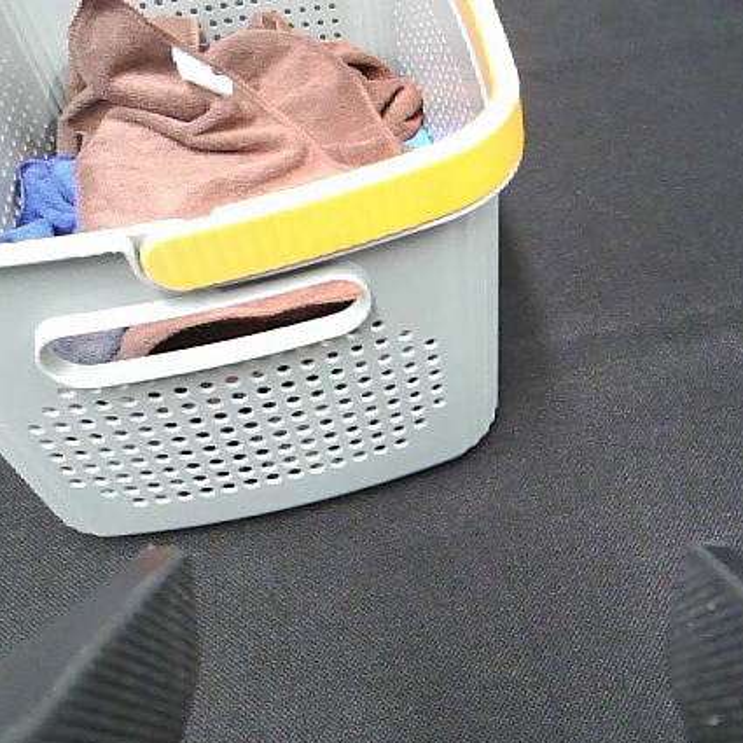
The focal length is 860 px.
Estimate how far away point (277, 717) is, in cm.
36.2
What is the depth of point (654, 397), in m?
0.451
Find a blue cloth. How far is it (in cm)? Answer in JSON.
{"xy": [46, 182], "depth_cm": 48.4}
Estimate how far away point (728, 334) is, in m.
0.475
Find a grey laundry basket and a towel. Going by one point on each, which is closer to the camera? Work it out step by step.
Grey laundry basket: at (350, 401), depth ≈ 36.9 cm
Towel: at (166, 147), depth ≈ 48.4 cm
Depths: 36.9 < 48.4
Closer: grey laundry basket
